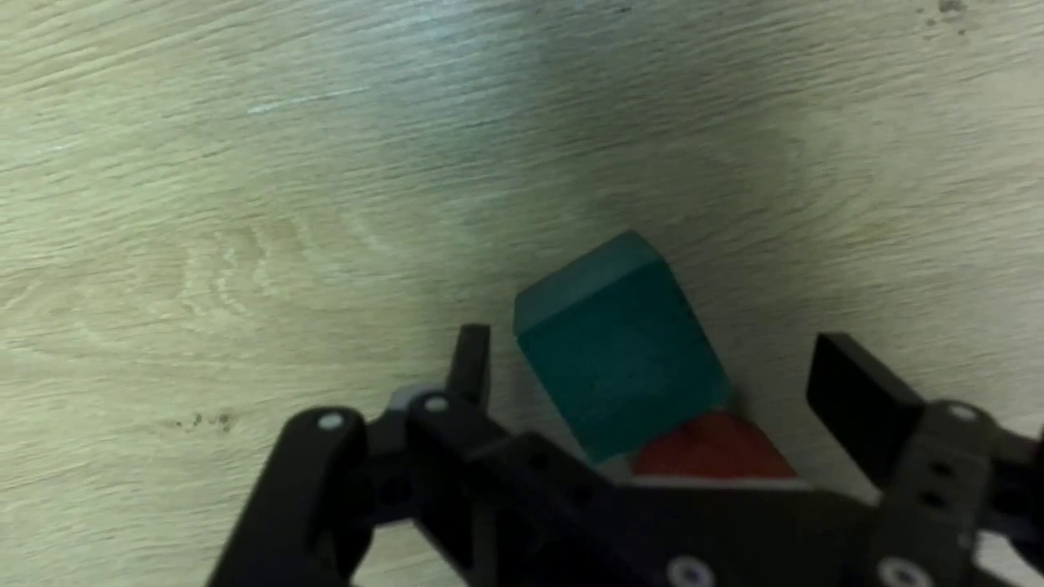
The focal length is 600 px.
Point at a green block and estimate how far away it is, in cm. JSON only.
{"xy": [617, 351], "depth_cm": 17.3}
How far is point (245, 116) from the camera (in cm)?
20.4
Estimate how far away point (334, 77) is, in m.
0.202
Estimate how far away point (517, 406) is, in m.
0.233
